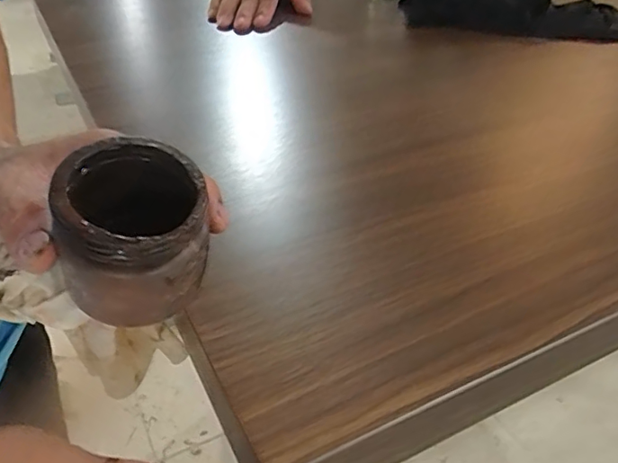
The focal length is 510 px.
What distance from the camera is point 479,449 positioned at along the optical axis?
129.4cm

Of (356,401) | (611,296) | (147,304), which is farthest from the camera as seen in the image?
(611,296)

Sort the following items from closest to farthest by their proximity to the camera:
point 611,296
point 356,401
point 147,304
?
point 147,304, point 356,401, point 611,296

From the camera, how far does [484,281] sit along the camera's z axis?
285 millimetres

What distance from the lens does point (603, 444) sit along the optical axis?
4.336 ft

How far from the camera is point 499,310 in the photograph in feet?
0.863

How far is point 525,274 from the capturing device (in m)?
0.290

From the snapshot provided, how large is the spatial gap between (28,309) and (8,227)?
0.039 meters

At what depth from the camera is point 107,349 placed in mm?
280

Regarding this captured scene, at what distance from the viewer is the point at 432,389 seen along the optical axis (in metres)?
0.221

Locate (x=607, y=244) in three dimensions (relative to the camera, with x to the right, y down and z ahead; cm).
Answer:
(17.2, 0.8, 31.0)

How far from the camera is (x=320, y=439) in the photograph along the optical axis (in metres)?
0.199

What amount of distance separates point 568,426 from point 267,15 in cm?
127.3

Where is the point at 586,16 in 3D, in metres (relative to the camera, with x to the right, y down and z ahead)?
(0.342, -0.266, 0.664)

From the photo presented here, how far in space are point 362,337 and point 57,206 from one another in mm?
146

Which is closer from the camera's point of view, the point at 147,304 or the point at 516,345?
the point at 147,304

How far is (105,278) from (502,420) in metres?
1.374

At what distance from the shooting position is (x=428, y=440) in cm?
23.1

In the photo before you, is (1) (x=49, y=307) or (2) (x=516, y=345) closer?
(1) (x=49, y=307)

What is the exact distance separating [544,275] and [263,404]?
17.4cm

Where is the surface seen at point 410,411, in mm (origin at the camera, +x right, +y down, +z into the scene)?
(41, 74, 212)

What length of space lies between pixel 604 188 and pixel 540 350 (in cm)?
17.5
